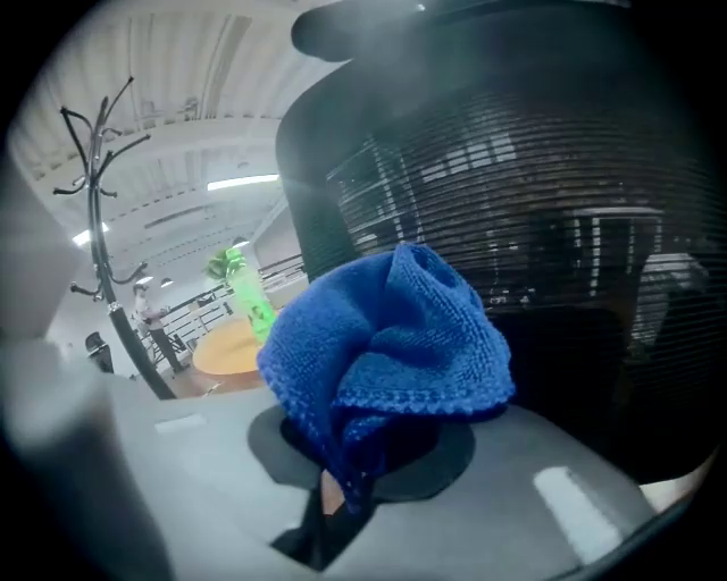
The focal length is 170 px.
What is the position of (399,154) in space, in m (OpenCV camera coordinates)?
(0.473, -1.867, 2.011)

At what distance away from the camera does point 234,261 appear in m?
0.312

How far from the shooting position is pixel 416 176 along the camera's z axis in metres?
2.031

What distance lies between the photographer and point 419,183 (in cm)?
204.4

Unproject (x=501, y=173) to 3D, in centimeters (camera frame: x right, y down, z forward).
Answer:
(149.4, -127.2, 137.0)

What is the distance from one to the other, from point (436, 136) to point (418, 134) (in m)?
0.256

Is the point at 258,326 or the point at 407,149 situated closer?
the point at 258,326

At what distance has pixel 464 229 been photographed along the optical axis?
192.7 cm

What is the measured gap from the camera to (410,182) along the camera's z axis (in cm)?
211.4

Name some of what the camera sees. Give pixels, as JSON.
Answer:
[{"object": "cloth", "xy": [386, 342]}, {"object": "dark mesh", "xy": [545, 194]}]

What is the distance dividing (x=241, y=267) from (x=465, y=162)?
2385 millimetres

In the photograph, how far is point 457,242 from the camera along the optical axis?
6.722 feet

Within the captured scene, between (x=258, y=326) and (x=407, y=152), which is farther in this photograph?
(x=407, y=152)

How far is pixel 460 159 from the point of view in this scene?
158.8cm

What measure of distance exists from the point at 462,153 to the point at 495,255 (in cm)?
128.8

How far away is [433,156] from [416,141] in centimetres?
32.7

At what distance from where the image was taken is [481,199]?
1646 mm
